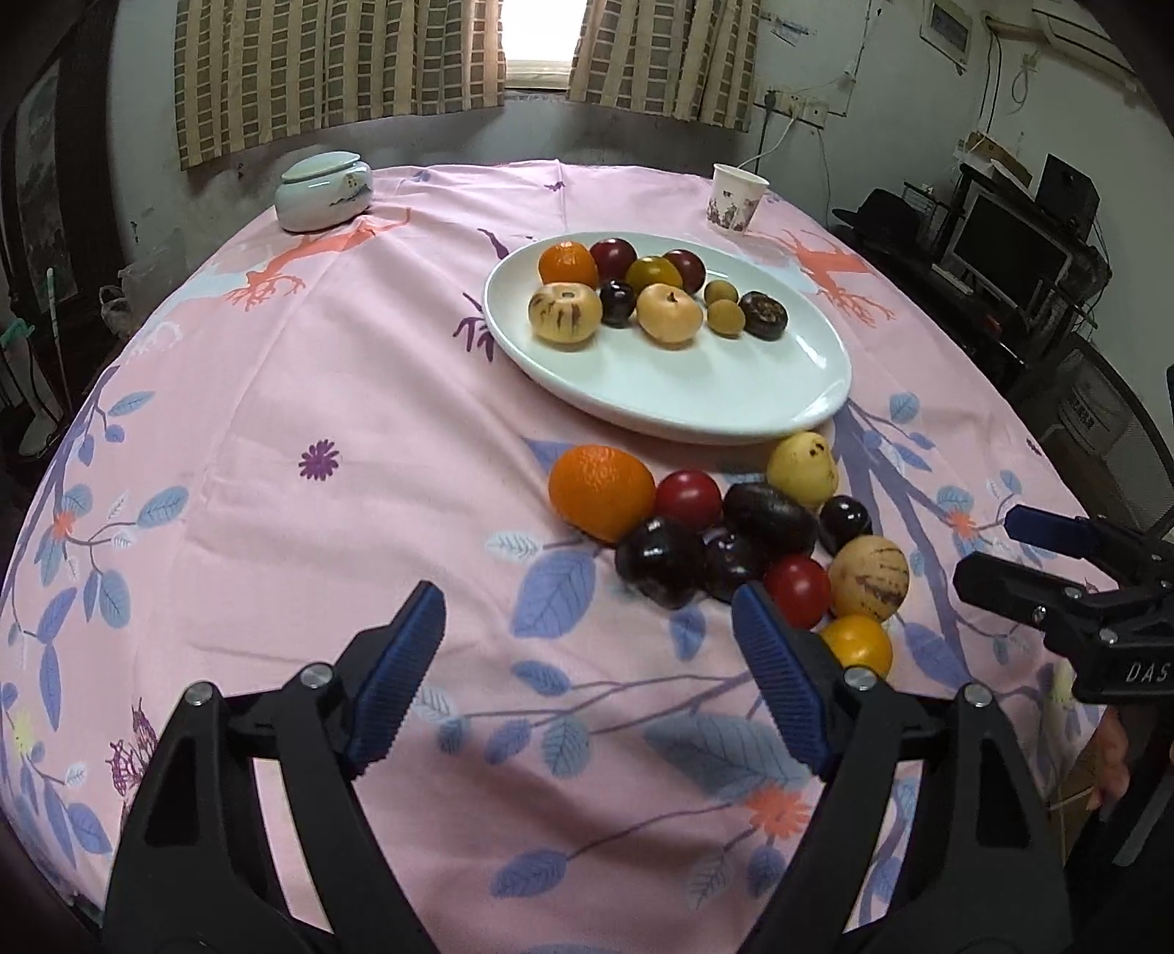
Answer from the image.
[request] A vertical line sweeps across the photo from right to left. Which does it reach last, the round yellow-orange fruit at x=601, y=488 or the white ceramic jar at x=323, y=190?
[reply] The white ceramic jar.
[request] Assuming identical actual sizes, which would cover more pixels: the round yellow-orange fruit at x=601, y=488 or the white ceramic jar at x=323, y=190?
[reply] The round yellow-orange fruit.
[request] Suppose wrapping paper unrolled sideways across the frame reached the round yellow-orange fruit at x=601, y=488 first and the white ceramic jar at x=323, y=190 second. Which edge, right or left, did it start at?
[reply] Right.
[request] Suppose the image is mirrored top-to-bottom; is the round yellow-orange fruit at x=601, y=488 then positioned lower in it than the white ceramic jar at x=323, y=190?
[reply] No.
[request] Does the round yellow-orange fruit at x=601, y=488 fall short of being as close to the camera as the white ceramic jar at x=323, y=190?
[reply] No.
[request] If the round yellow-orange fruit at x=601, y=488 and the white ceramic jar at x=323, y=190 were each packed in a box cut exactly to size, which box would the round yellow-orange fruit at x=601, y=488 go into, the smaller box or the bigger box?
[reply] The smaller box.
